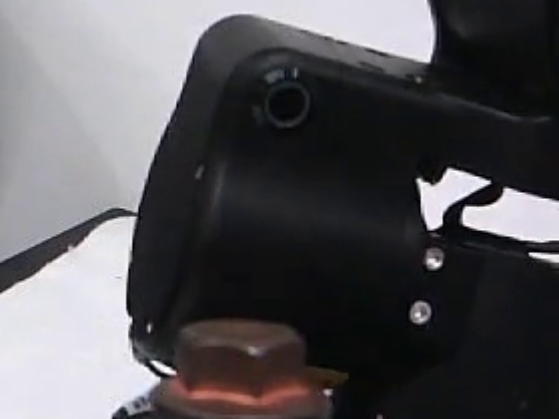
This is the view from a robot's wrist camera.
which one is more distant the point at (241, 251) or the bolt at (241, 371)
The point at (241, 251).
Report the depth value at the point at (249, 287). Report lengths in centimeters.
19.8 centimeters.
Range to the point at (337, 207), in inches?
7.9 inches.
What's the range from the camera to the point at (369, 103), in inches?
7.9 inches.
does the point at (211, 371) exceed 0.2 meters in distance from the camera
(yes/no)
No.
